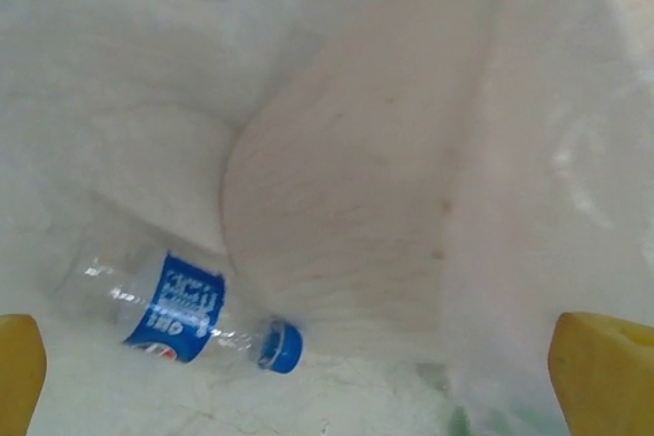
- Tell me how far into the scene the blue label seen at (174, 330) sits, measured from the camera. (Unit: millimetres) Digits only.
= 290
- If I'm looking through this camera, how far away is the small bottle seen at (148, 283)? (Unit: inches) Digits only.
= 11
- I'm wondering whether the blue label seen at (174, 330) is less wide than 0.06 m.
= Yes
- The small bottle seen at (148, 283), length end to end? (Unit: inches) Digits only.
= 6
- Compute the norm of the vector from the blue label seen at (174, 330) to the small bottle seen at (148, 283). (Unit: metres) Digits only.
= 0.03
